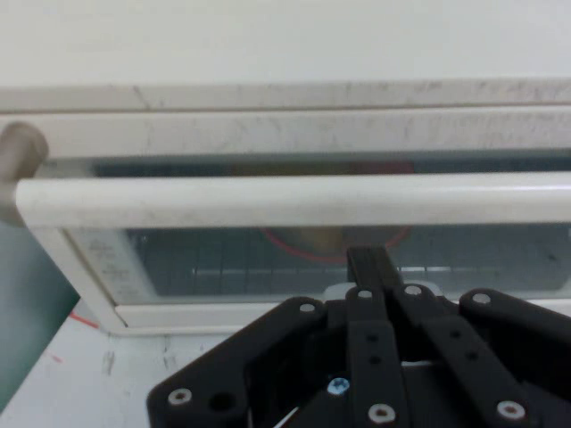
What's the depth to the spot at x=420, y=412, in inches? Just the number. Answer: 4.1
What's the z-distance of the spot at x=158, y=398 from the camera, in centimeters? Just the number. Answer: 10.7
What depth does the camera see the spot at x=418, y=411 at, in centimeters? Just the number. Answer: 10.6
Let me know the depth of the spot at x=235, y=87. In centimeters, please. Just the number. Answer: 24.4
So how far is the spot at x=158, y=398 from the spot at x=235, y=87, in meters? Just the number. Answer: 0.165
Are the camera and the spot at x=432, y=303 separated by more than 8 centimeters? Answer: Yes.
